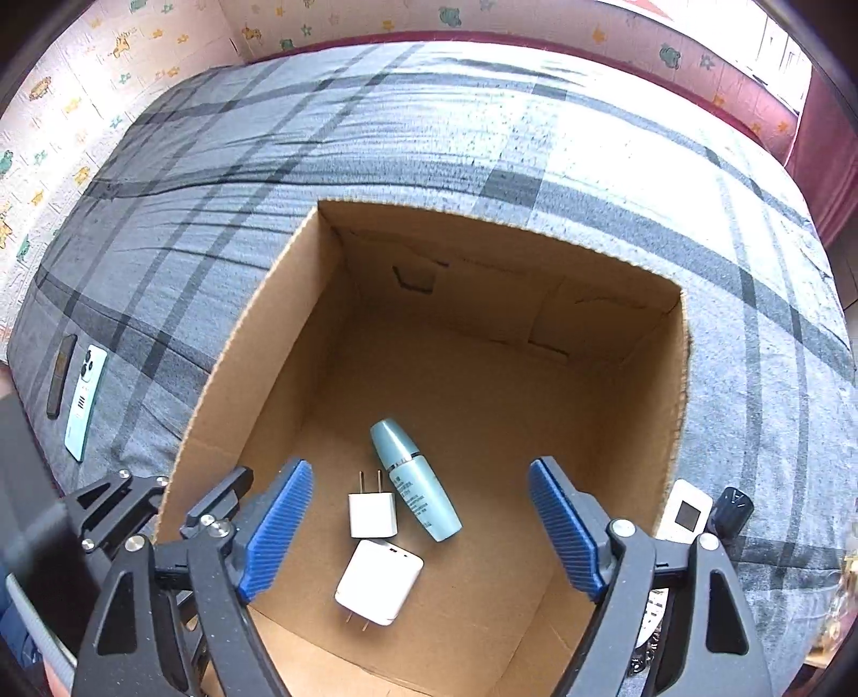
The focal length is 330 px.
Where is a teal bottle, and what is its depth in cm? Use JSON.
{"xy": [416, 480], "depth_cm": 19.5}
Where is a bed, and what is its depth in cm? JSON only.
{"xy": [429, 134], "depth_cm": 34.7}
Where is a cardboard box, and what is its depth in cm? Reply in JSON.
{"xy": [617, 429], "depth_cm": 17.8}
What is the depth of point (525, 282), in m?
0.176
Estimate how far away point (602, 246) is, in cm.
26.4
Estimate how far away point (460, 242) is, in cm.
16.8
